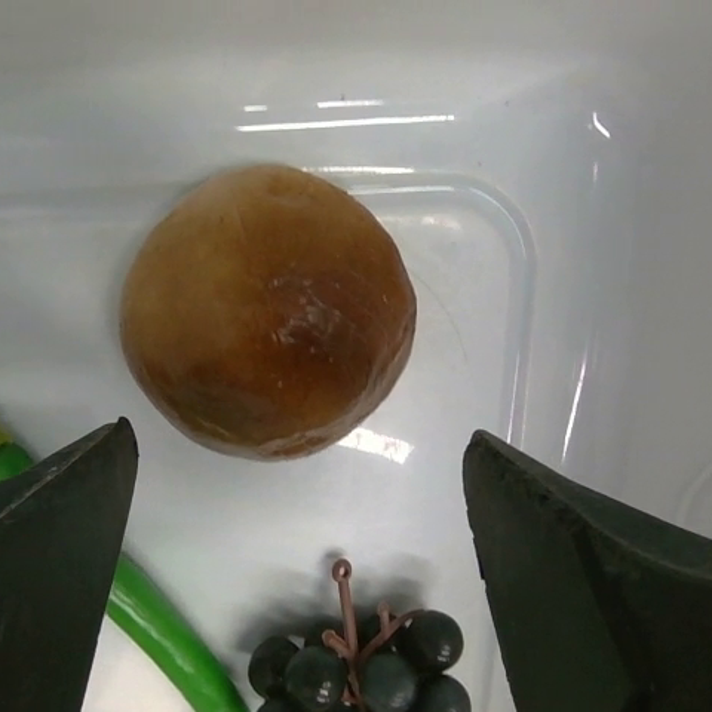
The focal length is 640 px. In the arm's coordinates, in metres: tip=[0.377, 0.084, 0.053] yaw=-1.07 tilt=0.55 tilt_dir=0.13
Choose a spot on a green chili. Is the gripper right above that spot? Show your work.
Green chili: at (143, 611)
Going straight down, the gripper lands at: (296, 442)
Error right in the picture ≈ -0.041 m
Error up in the picture ≈ -0.064 m
Picture right, in the arm's axes = (cos(yaw), sin(yaw)) = (cos(-1.07), sin(-1.07)) = (0.480, -0.877)
Picture up, in the arm's axes = (-sin(yaw), cos(yaw)) = (0.877, 0.480)
Move = error right × picture right + error up × picture up = -0.041 × (0.480, -0.877) + (-0.064) × (0.877, 0.480) = (-0.076, 0.005) m
Target = tip + move = (0.377, 0.084) + (-0.076, 0.005) = (0.301, 0.089) m
Distance to move = √((-0.076)² + 0.005²) = 0.076 m
Lined up (within 0.02 m)? 0.076 ≥ 0.02, so no
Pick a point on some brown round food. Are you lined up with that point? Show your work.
Brown round food: at (270, 297)
Going straight down, the gripper lands at: (296, 442)
Error right in the picture ≈ -0.005 m
Error up in the picture ≈ 0.036 m
Picture right, in the arm's axes = (cos(yaw), sin(yaw)) = (cos(-1.07), sin(-1.07)) = (0.480, -0.877)
Picture up, in the arm's axes = (-sin(yaw), cos(yaw)) = (0.877, 0.480)
Move = error right × picture right + error up × picture up = -0.005 × (0.480, -0.877) + 0.036 × (0.877, 0.480) = (0.029, 0.022) m
Target = tip + move = (0.377, 0.084) + (0.029, 0.022) = (0.406, 0.106) m
Distance to move = √(0.029² + 0.022²) = 0.036 m
Lined up (within 0.02 m)? 0.036 ≥ 0.02, so no
